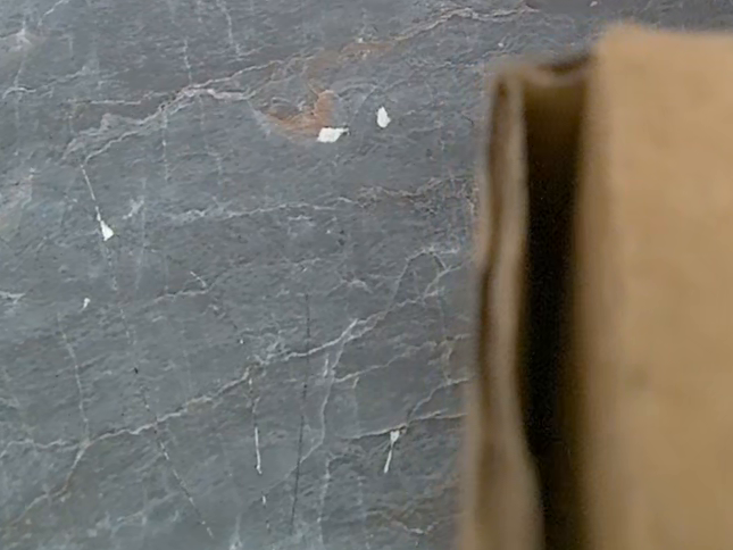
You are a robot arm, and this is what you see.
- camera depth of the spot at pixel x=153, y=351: 0.203 meters.
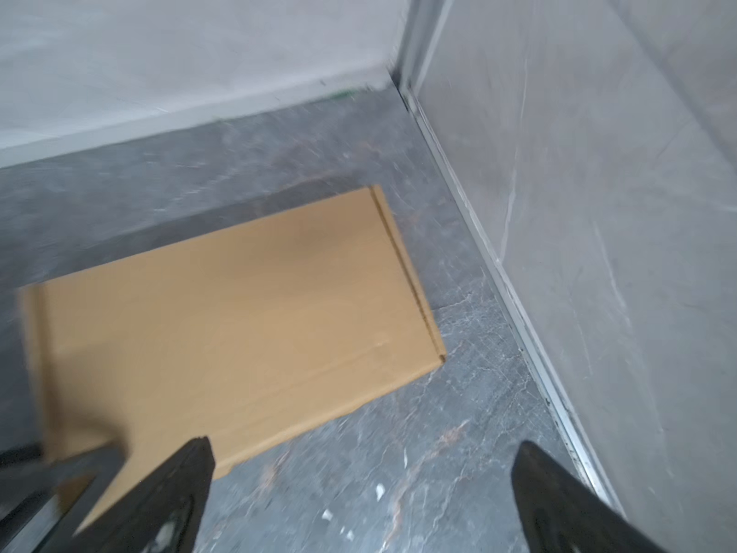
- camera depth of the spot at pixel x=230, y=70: 0.336 meters.
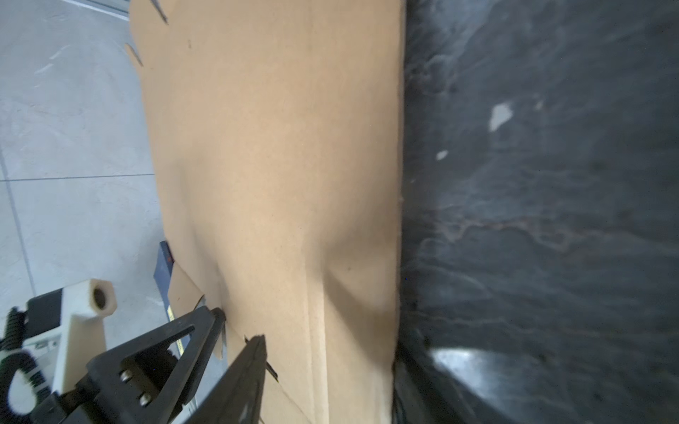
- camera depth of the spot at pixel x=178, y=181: 0.290 meters.
